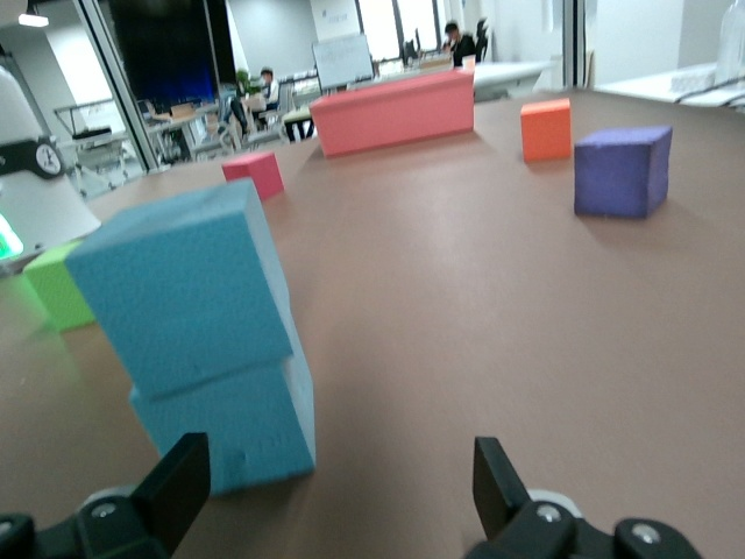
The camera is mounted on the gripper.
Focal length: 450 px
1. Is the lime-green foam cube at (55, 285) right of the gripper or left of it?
Left.
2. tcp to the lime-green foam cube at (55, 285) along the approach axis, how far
Approx. 21.5 centimeters.
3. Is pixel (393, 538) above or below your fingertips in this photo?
Below.
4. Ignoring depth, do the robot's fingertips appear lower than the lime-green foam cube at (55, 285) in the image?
Yes.
